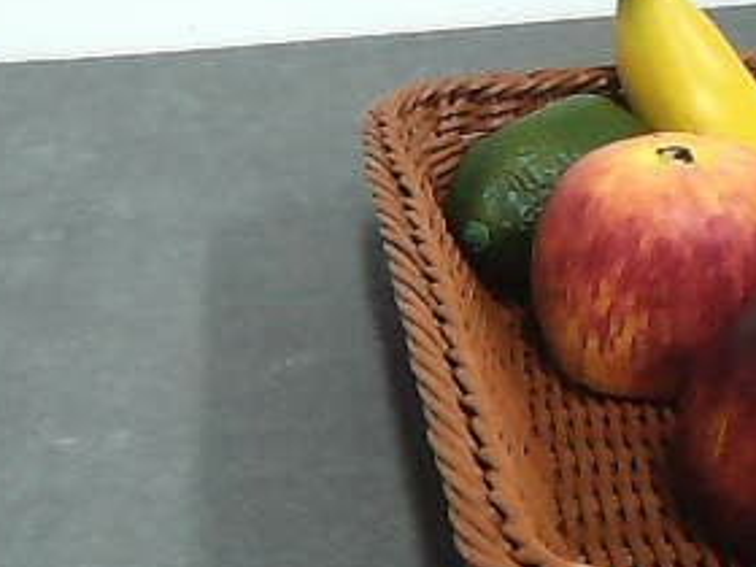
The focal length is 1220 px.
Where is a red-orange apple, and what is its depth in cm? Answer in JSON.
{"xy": [668, 225], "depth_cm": 31.4}
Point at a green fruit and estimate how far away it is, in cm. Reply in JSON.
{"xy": [506, 176], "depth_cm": 38.1}
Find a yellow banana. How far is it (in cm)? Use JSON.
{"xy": [687, 76], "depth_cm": 39.2}
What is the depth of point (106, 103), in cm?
64.6
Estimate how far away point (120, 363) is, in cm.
41.2
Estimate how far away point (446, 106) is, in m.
0.44
